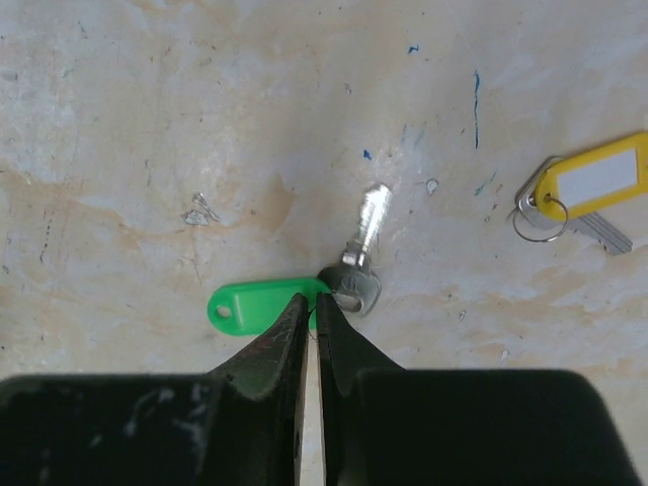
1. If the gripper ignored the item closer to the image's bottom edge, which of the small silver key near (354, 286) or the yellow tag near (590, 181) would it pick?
The yellow tag
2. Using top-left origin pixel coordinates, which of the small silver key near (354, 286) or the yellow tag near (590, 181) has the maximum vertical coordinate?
The small silver key
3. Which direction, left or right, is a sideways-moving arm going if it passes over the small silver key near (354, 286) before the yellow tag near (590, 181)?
Right
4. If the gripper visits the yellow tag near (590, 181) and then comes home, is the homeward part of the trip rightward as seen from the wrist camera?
No
